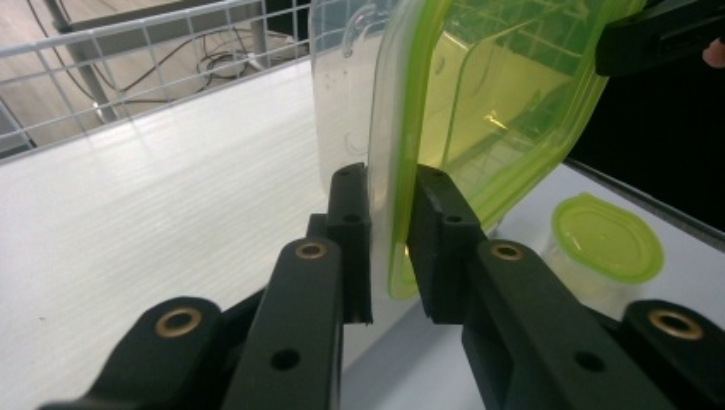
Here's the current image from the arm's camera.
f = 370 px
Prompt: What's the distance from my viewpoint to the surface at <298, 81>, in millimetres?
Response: The camera is 278 mm from the surface at <298, 81>.

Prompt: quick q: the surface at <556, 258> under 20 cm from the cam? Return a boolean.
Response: false

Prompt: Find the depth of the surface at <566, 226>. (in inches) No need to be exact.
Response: The depth is 15 in.

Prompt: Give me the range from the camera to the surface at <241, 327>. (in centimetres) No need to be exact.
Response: The surface at <241, 327> sits about 7 cm away.

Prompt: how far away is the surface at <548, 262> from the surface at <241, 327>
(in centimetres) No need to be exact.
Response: Roughly 42 cm.

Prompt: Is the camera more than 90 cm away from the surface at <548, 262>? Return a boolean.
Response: false

